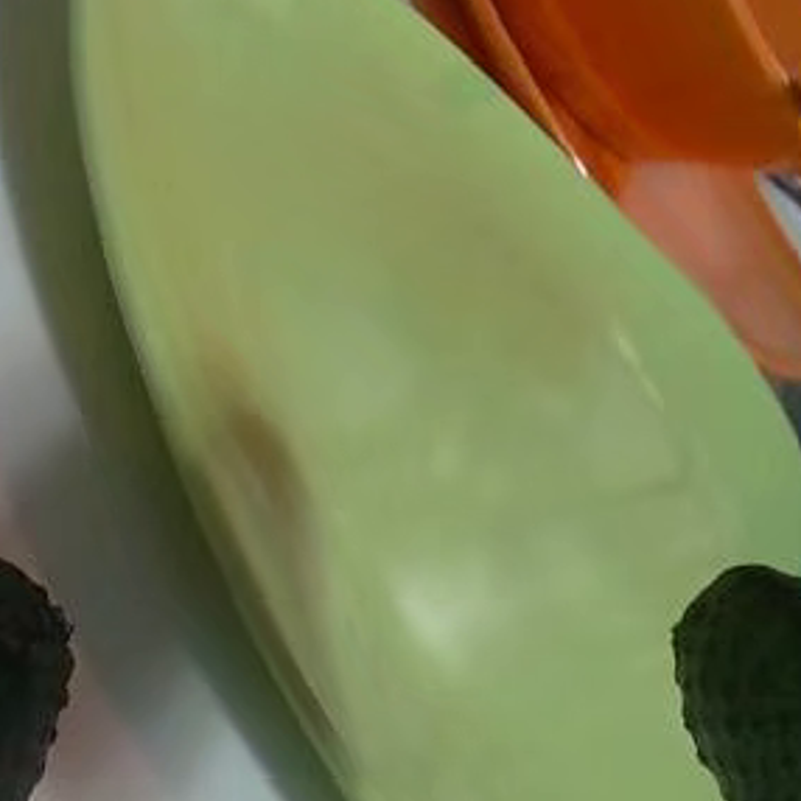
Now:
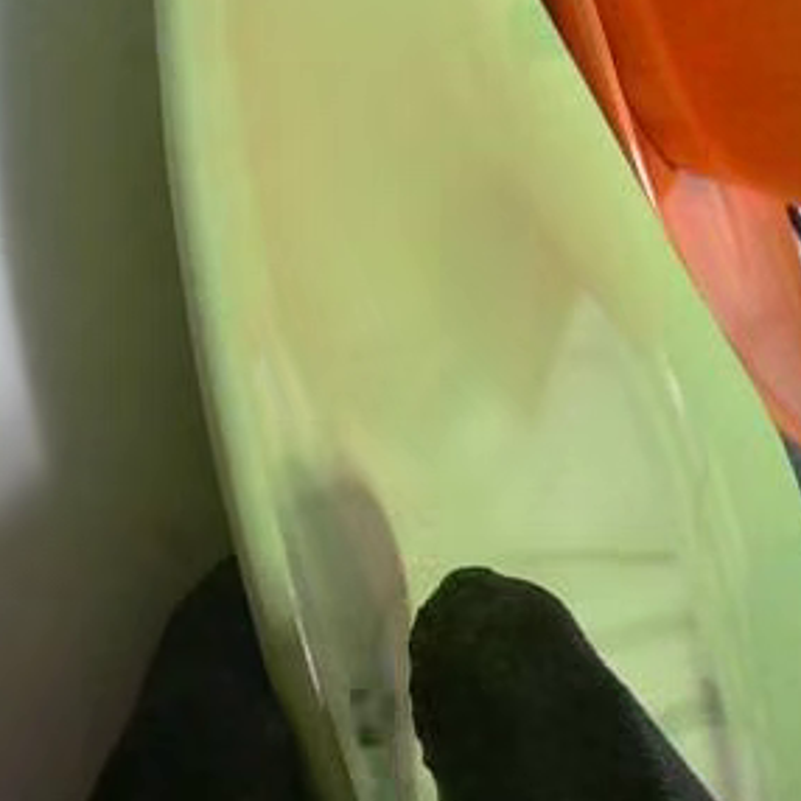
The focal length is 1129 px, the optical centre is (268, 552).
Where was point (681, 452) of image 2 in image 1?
[675, 406]
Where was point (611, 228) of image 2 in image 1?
[573, 235]
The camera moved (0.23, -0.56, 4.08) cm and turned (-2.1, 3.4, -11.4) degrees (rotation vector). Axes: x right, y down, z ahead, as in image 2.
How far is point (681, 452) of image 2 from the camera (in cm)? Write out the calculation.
Match in image 1: (675, 406)
Lens distortion: small
With the camera's turn undone = (675, 406) rotated by (2.1, -3.4, 11.4) degrees = (627, 443)
Shift in x = 627 - 681 = -54 px
Pixels from centre = 627 - 268 = 359 px
Depth = (focal length · move right - pixels from centre · move ahead) / shift = (1129 · 0.23 - 359 · 4.08) / (-54) = (259.67 - 1464.72) / (-54) = -1205.05 / (-54) = 22.3 cm
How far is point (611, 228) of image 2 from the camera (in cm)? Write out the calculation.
Match in image 1: (573, 235)
Lens distortion: small
With the camera's turn undone = (573, 235) rotated by (2.1, -3.4, 11.4) degrees = (565, 255)
Shift in x = 565 - 611 = -46 px
Pixels from centre = 565 - 268 = 297 px
Depth = (focal length · move right - pixels from centre · move ahead) / shift = (1129 · 0.23 - 297 · 4.08) / (-46) = (259.67 - 1211.76) / (-46) = -952.09 / (-46) = 20.7 cm
